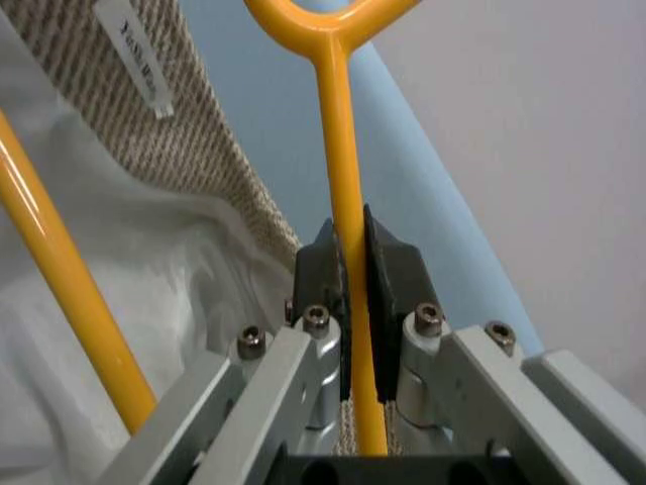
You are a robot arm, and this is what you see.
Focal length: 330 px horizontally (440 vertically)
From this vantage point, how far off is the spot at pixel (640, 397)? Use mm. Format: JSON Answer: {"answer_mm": 583}
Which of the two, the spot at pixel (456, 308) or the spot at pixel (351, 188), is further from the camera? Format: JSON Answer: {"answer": "spot at pixel (456, 308)"}
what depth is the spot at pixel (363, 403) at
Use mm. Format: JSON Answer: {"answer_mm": 126}
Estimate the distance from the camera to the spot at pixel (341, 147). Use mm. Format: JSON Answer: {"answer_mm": 117}
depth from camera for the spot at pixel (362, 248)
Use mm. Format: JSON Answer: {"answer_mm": 123}
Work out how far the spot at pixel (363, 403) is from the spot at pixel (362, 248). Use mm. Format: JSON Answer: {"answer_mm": 45}
